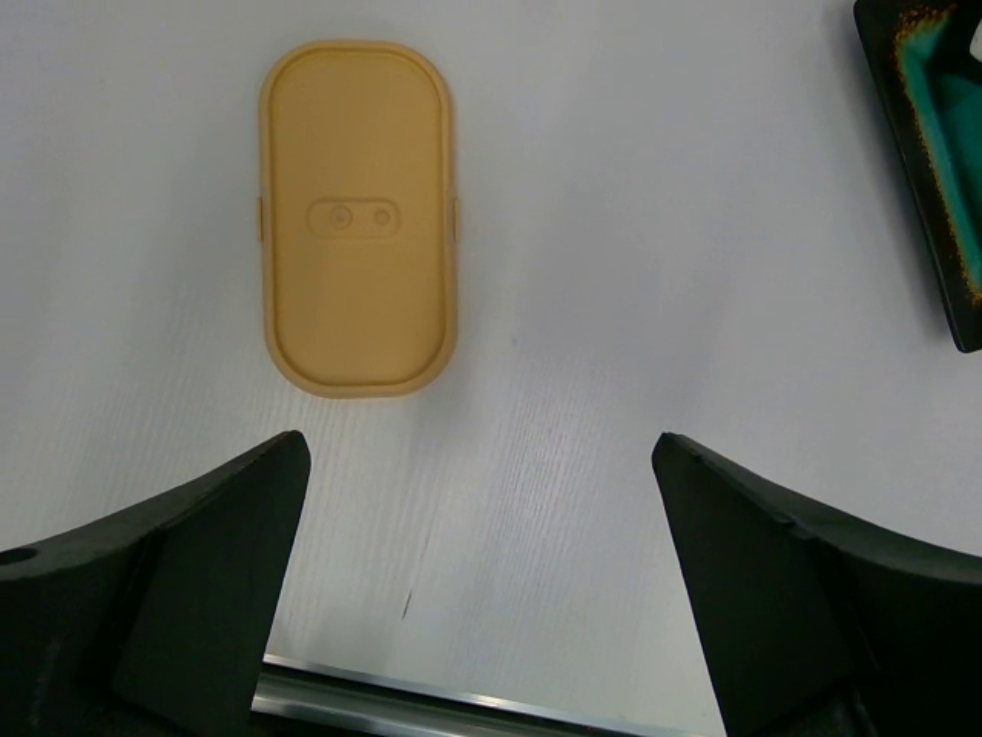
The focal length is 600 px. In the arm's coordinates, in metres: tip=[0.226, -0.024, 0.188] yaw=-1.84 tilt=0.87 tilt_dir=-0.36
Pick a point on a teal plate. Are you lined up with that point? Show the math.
Teal plate: pixel (925, 68)
Spot straight below the gripper: (455, 409)
Offset right in the picture ≈ 0.260 m
Offset up in the picture ≈ 0.194 m
Picture right, in the arm's axes = (cos(yaw), sin(yaw)) = (cos(-1.84), sin(-1.84)) = (-0.266, -0.964)
Picture up, in the arm's axes = (-sin(yaw), cos(yaw)) = (0.964, -0.266)
Move = offset right × picture right + offset up × picture up = 0.260 × (-0.266, -0.964) + 0.194 × (0.964, -0.266) = (0.118, -0.302) m
Goal = tip + move = (0.226, -0.024) + (0.118, -0.302) = (0.344, -0.326) m
Distance to move = √(0.118² + (-0.302)²) = 0.324 m
Lined up (within 0.02 m)? 0.324 ≥ 0.02, so no
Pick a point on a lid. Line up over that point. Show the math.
Lid: pixel (356, 206)
Spot straight below the gripper: (455, 409)
Offset right in the picture ≈ -0.053 m
Offset up in the picture ≈ 0.107 m
Picture right, in the arm's axes = (cos(yaw), sin(yaw)) = (cos(-1.84), sin(-1.84)) = (-0.266, -0.964)
Picture up, in the arm's axes = (-sin(yaw), cos(yaw)) = (0.964, -0.266)
Move = offset right × picture right + offset up × picture up = -0.053 × (-0.266, -0.964) + 0.107 × (0.964, -0.266) = (0.117, 0.023) m
Goal = tip + move = (0.226, -0.024) + (0.117, 0.023) = (0.343, -0.001) m
Distance to move = √(0.117² + 0.023²) = 0.119 m
Lined up already (within 0.02 m)? 0.119 ≥ 0.02, so no
